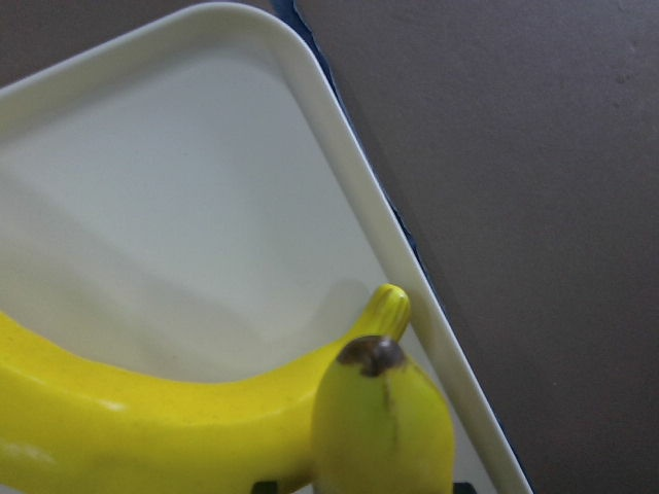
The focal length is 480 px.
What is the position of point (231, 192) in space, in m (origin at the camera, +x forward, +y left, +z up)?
(0.176, 0.036, 0.021)

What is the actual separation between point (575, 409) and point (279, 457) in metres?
0.145

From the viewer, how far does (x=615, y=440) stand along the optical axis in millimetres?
220

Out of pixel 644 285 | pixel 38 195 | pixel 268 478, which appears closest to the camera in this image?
pixel 268 478

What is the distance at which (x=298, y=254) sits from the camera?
7.15 inches

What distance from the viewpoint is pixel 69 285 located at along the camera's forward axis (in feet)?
0.539

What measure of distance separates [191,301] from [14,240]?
2.40 inches

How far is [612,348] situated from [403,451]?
0.158 meters

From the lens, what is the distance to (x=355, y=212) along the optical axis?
0.610 ft

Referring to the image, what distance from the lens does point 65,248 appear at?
16.4 cm

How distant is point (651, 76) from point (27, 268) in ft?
0.886

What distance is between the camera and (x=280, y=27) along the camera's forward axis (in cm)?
16.8

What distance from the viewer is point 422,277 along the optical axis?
0.606ft

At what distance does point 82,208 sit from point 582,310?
0.208 meters

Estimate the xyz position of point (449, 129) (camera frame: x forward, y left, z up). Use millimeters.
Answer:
(196, -49, 49)

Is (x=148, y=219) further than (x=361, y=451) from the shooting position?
Yes

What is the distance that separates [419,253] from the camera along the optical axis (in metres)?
0.195

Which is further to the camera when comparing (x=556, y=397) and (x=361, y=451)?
(x=556, y=397)

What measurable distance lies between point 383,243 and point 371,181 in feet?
0.081

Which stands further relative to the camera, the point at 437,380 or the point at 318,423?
the point at 437,380

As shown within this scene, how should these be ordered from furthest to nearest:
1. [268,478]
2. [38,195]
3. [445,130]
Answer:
[445,130] → [38,195] → [268,478]

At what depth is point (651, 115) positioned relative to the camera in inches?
8.62

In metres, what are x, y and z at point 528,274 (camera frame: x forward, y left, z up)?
(0.207, -0.086, -0.011)
